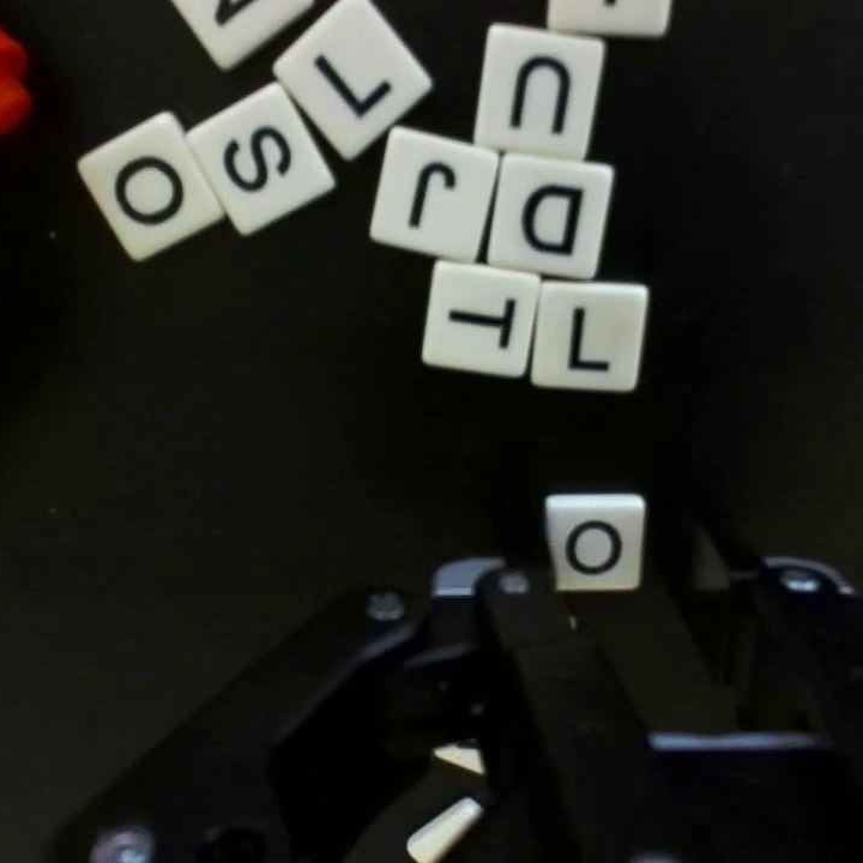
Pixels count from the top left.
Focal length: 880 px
Side to side, the width of the block at pixel column 253, row 142 is about 1.9 centimetres.
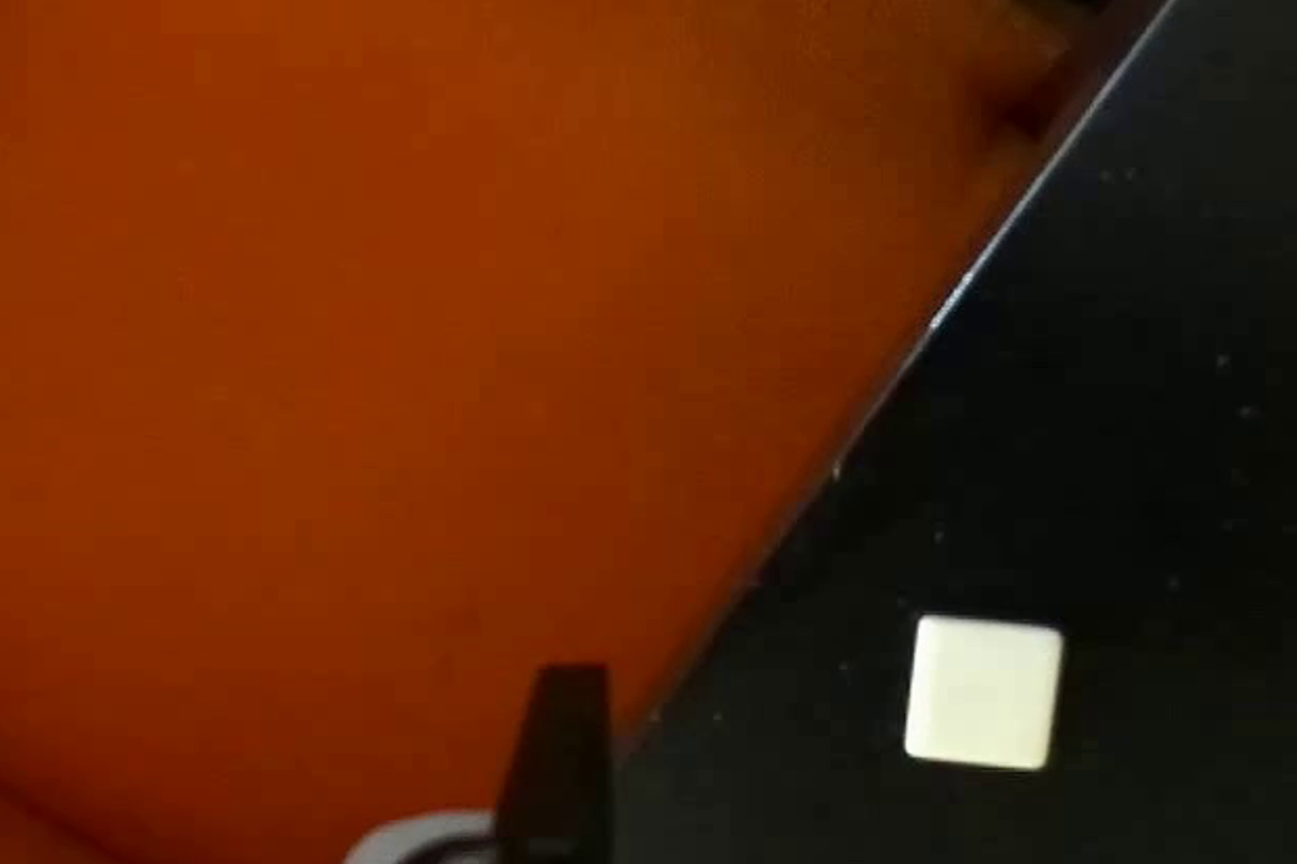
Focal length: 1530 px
Side to side, the width of the pale small block at pixel column 986, row 672 is about 2.0 centimetres.
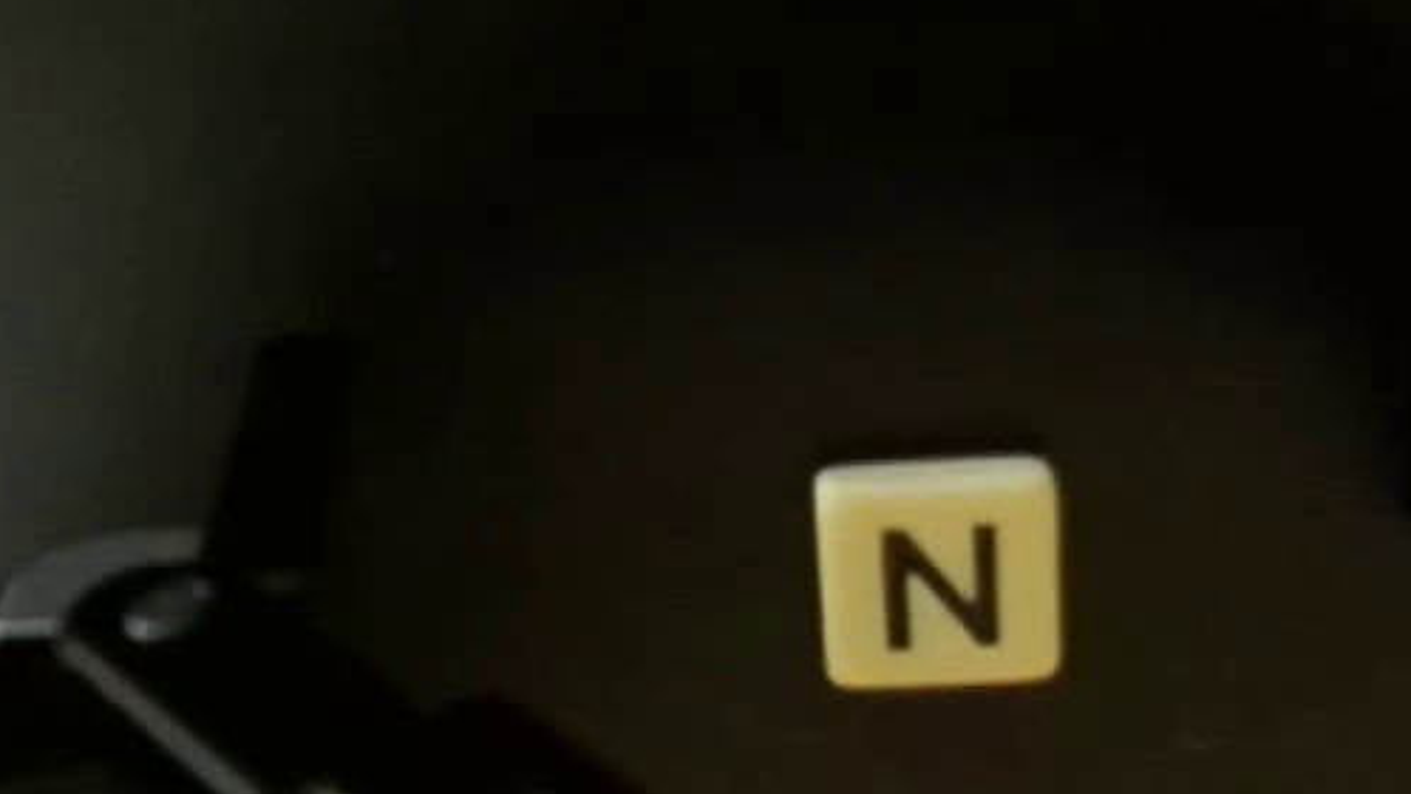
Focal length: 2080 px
Side to side, the width of the lettered block at pixel column 930, row 528 is about 2.0 centimetres.
